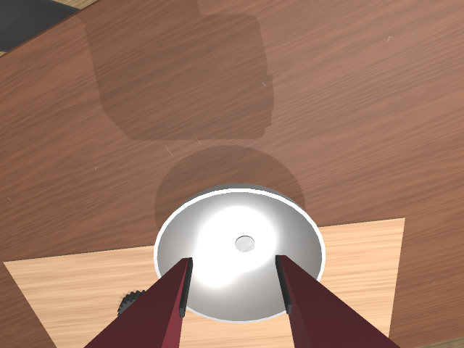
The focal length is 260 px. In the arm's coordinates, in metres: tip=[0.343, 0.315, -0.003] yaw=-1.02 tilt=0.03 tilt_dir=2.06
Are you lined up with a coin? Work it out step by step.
Coin: pixel (245, 243)
Where the gripper would land: (234, 186)
Offset right in the picture ≈ 0.010 m
Offset up in the picture ≈ -0.081 m
Picture right, in the arm's axes = (cos(yaw), sin(yaw)) = (cos(-1.02), sin(-1.02)) = (0.523, -0.852)
Picture up, in the arm's axes = (-sin(yaw), cos(yaw)) = (0.852, 0.523)
Move = offset right × picture right + offset up × picture up = 0.010 × (0.523, -0.852) + (-0.081) × (0.852, 0.523) = (-0.064, -0.051) m
Goal = tip + move = (0.343, 0.315) + (-0.064, -0.051) = (0.279, 0.264) m
Length of the move = √((-0.064)² + (-0.051)²) = 0.082 m
Lined up (within 0.02 m)? 0.082 ≥ 0.02, so no
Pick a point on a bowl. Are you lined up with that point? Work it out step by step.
Bowl: pixel (231, 270)
Where the gripper would land: (234, 186)
Offset right in the picture ≈ -0.005 m
Offset up in the picture ≈ -0.112 m
Picture right, in the arm's axes = (cos(yaw), sin(yaw)) = (cos(-1.02), sin(-1.02)) = (0.523, -0.852)
Picture up, in the arm's axes = (-sin(yaw), cos(yaw)) = (0.852, 0.523)
Move = offset right × picture right + offset up × picture up = -0.005 × (0.523, -0.852) + (-0.112) × (0.852, 0.523) = (-0.098, -0.054) m
Goal = tip + move = (0.343, 0.315) + (-0.098, -0.054) = (0.245, 0.261) m
Length of the move = √((-0.098)² + (-0.054)²) = 0.112 m
Lined up (within 0.02 m)? 0.112 ≥ 0.02, so no
